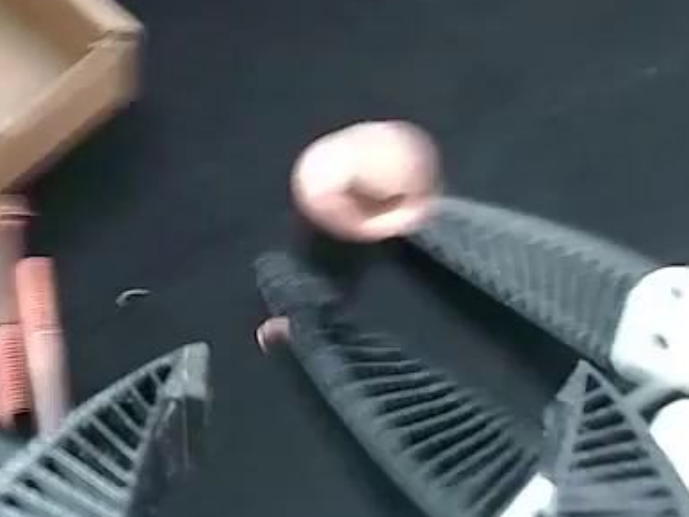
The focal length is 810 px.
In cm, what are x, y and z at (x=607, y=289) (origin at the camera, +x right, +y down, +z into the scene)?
(4.5, 0.5, 14.4)

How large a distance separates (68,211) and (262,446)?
0.10 metres

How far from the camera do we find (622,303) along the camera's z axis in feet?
0.46

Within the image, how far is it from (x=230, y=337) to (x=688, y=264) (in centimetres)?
17.5

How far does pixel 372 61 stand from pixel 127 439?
0.23 metres

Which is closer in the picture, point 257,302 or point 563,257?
point 563,257

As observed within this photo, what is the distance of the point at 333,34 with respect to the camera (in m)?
0.31

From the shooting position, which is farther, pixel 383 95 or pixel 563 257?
pixel 383 95

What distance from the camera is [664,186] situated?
32.6cm

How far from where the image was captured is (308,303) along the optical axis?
15.1cm

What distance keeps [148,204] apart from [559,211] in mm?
153

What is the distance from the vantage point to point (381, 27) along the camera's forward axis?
319 mm

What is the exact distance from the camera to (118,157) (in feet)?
0.92

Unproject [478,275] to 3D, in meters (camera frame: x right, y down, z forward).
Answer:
(0.024, 0.003, 0.146)

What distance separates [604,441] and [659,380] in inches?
1.36

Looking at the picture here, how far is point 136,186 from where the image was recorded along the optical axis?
279 mm

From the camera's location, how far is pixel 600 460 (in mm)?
100

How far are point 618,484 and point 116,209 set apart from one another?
0.704ft

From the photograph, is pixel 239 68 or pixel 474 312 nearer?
pixel 474 312

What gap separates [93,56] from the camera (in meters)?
0.24

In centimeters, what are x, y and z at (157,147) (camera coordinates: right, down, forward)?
(-6.7, -4.0, 28.5)
